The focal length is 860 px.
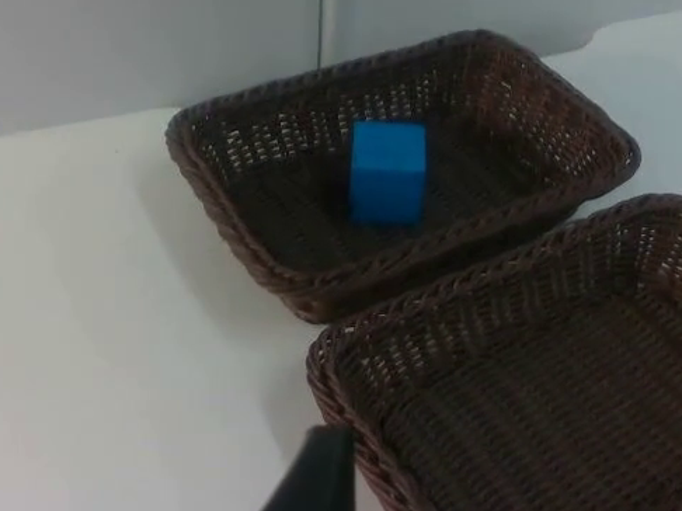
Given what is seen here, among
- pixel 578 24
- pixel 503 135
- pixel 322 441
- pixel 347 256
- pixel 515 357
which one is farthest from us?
pixel 578 24

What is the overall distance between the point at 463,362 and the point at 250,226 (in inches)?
6.88

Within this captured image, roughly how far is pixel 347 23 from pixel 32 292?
329 mm

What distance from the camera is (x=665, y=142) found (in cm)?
71.3

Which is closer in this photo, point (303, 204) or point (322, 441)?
point (322, 441)

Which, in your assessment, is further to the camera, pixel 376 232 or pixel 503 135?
pixel 503 135

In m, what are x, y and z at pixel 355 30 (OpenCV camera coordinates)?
(0.012, -0.188, 0.716)

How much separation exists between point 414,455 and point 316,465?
15.29 inches

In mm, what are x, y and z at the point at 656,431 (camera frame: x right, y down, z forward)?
(182, 102, 497)

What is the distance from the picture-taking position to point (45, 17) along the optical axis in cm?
60.8

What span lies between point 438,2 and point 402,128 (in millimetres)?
196

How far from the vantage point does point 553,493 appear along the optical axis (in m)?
0.47

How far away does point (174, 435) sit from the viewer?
19.51 inches

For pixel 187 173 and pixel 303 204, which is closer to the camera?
pixel 187 173

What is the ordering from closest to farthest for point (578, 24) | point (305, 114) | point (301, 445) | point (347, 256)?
point (301, 445), point (347, 256), point (305, 114), point (578, 24)

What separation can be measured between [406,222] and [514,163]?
0.12 meters

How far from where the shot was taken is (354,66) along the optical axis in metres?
0.64

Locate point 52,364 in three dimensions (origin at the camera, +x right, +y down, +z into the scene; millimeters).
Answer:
(-172, 65, 524)

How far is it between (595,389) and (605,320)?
0.06m

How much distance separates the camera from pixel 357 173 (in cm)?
55.9

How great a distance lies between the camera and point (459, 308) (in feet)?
1.66

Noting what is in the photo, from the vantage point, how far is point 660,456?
1.592 feet

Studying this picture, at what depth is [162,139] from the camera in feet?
2.22
